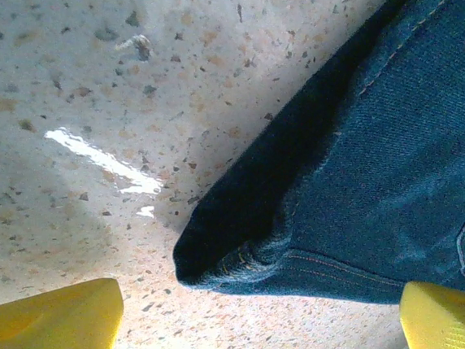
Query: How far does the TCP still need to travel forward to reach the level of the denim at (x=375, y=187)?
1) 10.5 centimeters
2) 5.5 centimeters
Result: 2)
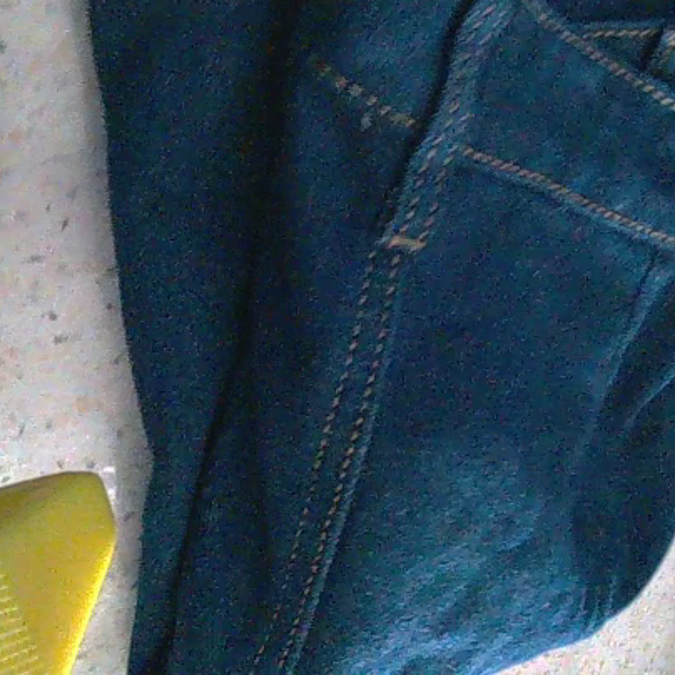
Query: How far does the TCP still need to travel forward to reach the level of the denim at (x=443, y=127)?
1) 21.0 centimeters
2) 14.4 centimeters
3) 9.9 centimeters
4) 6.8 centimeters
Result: 4)
